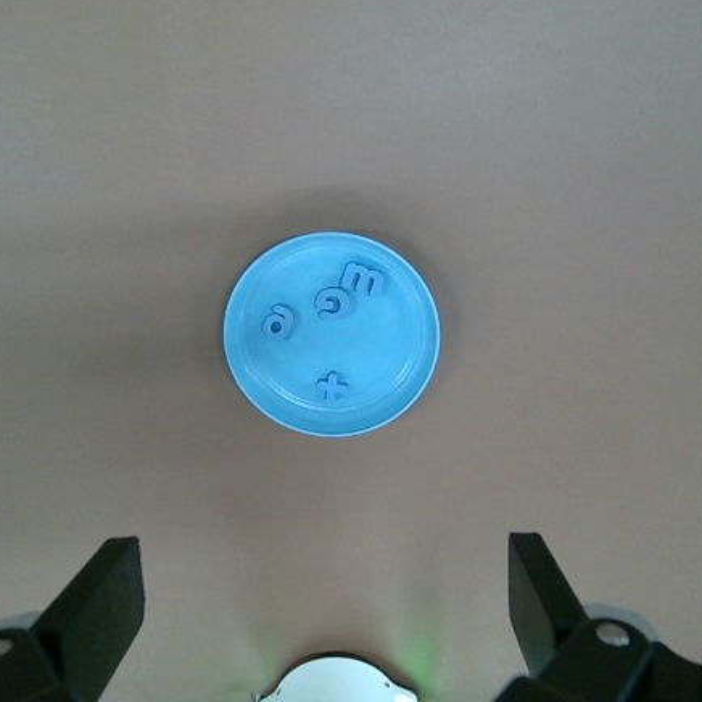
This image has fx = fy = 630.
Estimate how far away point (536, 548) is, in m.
0.136
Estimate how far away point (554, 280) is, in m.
0.579
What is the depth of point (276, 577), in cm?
67.0
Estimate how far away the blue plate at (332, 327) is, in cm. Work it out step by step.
True span ≈ 19.6 cm
Opposite edges: (224, 334), (438, 334)
Apparent span = 438 - 224 = 214 px
Distance from the camera = focal length · true span / apparent span = 630 · 19.6 / 214 = 57.7 cm
